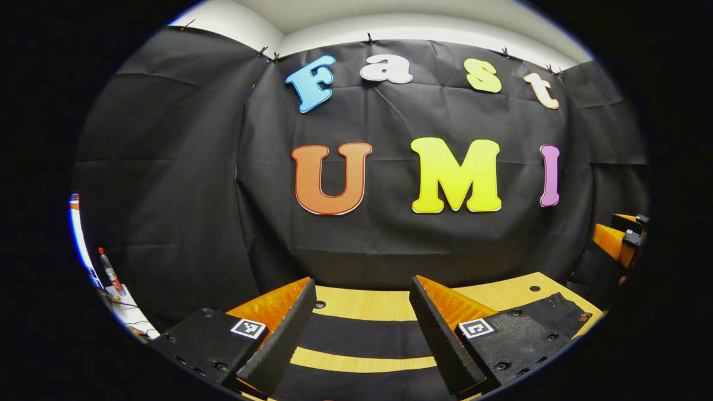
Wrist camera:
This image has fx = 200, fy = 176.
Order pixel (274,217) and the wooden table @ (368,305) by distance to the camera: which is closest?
The wooden table @ (368,305), I think.
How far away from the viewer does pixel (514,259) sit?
54.9 cm or so.
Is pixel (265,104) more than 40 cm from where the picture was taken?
Yes
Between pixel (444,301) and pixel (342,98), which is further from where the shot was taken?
It's pixel (342,98).
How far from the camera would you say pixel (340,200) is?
The camera is 66.2 cm from pixel (340,200).
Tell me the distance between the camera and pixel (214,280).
Maybe 55.7 cm.
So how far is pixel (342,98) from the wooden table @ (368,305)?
Approximately 84.7 cm.
